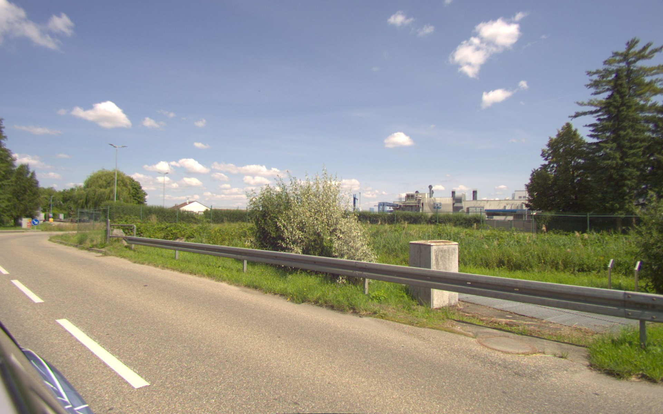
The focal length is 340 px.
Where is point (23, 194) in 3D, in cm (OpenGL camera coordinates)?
(-4738, 169, -5389)

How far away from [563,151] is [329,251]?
135ft

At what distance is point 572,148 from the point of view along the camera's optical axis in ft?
125

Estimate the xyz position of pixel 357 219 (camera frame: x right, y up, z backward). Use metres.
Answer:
(0.80, -0.34, -8.84)

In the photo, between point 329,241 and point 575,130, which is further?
point 575,130

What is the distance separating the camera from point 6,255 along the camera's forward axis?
538 inches

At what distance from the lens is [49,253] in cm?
1509

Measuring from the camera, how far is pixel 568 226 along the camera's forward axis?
117ft

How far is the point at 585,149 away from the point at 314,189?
38.8m

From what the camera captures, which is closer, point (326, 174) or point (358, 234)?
point (358, 234)

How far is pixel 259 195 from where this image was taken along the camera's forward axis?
35.7 feet

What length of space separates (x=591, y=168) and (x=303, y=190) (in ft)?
124

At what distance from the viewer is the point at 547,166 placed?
39.8 meters

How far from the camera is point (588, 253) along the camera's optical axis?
15071 millimetres

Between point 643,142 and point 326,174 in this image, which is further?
point 643,142

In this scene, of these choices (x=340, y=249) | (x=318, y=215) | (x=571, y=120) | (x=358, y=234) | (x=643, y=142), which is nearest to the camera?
(x=358, y=234)

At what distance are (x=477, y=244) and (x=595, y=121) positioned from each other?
20.4 m

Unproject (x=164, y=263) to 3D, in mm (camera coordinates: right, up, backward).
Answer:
(-5028, -1749, -10712)

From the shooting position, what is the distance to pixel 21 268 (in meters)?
9.98

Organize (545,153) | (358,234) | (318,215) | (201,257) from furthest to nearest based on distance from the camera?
(545,153) → (201,257) → (318,215) → (358,234)

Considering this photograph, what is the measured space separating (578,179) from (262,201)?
40.1 m

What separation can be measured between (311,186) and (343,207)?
3.47 ft

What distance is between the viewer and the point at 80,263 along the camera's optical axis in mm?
11577
